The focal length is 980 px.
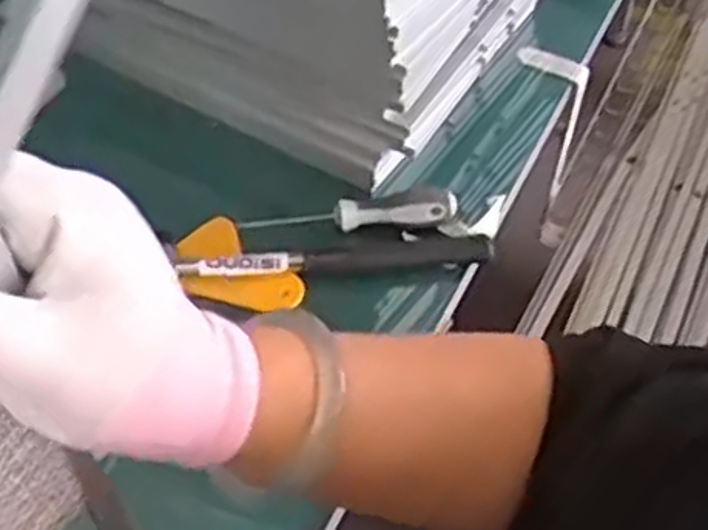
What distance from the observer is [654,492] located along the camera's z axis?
1.117 ft

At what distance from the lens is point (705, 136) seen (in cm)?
100.8

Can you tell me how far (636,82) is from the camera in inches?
44.24

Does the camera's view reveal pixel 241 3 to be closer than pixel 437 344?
No

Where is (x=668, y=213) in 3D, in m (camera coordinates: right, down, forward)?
(0.338, -0.056, 1.056)

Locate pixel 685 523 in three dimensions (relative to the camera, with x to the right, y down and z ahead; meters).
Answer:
(0.109, 0.085, 0.330)

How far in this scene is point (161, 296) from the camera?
32.0 cm

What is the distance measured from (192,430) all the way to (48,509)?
0.09 m

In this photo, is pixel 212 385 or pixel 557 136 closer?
pixel 212 385

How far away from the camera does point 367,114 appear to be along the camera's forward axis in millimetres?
703

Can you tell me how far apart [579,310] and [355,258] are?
52.8 cm

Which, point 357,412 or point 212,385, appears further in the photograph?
point 357,412

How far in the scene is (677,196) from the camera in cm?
102.6

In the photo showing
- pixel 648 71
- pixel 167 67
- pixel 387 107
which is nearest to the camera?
pixel 387 107

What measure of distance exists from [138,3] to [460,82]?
10.08 inches

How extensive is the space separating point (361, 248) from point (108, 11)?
0.27m

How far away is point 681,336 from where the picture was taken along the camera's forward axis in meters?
1.14

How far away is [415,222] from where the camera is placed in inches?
27.90

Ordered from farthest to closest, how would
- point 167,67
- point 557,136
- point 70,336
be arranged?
point 557,136
point 167,67
point 70,336

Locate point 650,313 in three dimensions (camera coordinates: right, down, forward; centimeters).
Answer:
(34.4, 5.6, 114.8)

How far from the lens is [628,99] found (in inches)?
45.08

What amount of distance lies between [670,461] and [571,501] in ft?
0.15

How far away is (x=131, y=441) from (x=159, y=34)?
0.50 meters
